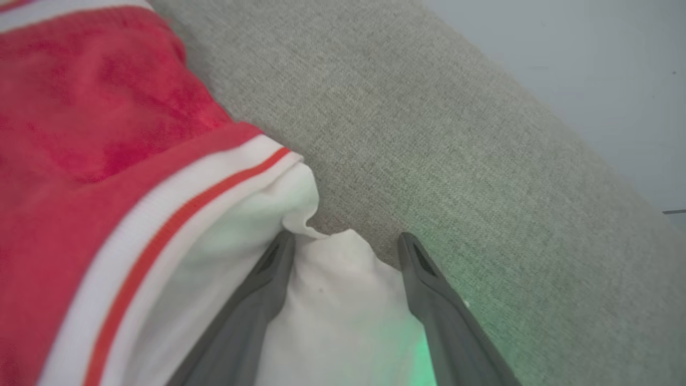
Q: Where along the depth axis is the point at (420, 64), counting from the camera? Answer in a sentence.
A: The depth at the point at (420, 64) is 127 millimeters.
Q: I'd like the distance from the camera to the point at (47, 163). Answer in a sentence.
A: The distance between the lens and the point at (47, 163) is 80 millimeters.
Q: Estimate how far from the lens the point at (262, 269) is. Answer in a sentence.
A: The camera sees the point at (262, 269) at a depth of 84 millimeters.
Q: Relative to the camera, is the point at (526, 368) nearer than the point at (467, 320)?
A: No.
